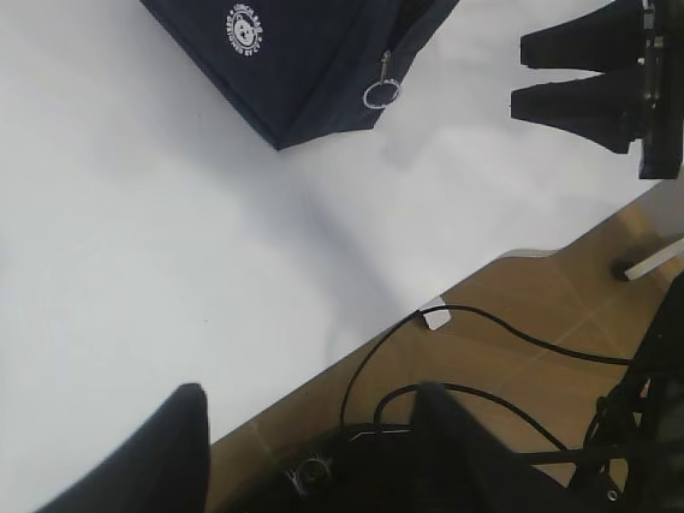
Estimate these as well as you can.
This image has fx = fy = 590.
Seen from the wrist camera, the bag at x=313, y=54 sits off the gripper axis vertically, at 6.4 centimeters up.
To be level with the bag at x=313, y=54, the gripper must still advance 31.9 centimeters.
